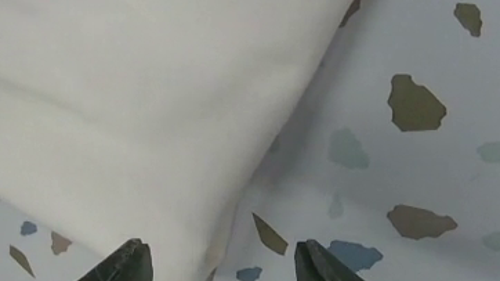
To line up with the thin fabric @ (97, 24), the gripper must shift left.
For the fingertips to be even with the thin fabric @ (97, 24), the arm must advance 7.4 centimeters.
